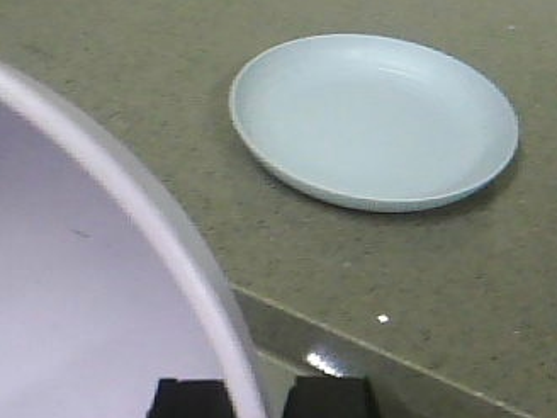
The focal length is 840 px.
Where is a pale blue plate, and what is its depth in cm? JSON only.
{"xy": [365, 123], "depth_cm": 68.6}
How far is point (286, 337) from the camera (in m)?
0.552
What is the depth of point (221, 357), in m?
0.097
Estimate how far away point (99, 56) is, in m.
0.748
